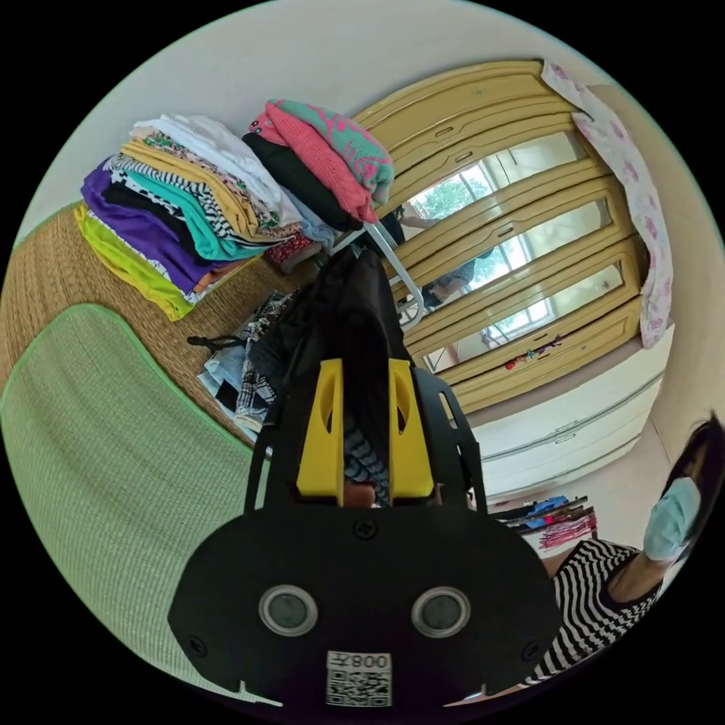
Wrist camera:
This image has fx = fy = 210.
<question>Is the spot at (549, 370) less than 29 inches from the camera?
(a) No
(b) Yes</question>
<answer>(a) No</answer>
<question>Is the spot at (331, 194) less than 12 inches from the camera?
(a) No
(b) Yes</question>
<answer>(a) No</answer>
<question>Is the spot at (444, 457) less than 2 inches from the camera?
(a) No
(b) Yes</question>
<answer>(a) No</answer>
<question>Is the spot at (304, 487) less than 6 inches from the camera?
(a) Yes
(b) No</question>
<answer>(a) Yes</answer>
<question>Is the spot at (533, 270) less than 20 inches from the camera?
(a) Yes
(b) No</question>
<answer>(b) No</answer>
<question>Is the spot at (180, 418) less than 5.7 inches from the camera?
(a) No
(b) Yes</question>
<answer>(a) No</answer>
